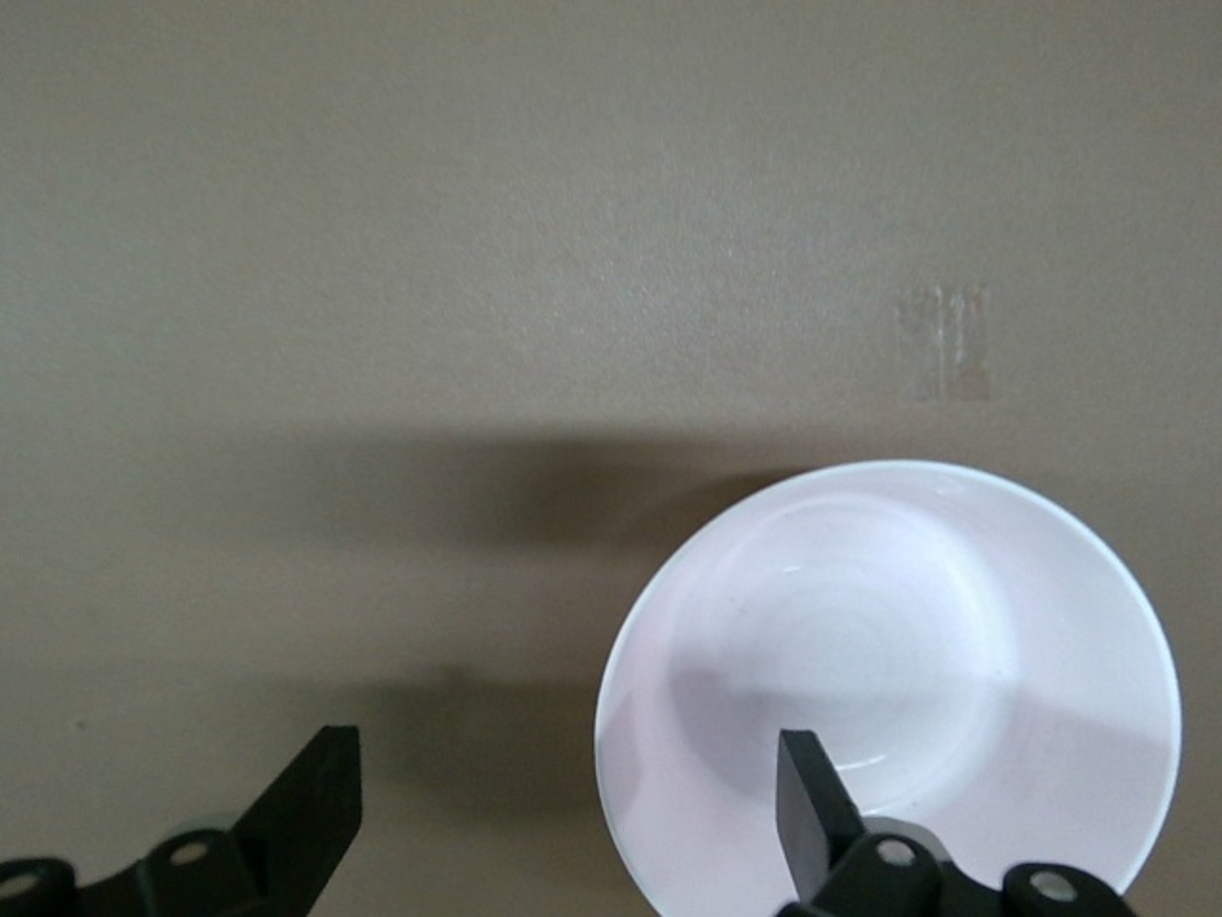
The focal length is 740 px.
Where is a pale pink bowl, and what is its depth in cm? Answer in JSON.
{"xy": [898, 669], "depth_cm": 19.5}
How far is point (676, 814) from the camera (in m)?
0.184
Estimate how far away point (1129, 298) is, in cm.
18.4
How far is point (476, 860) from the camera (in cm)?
20.7
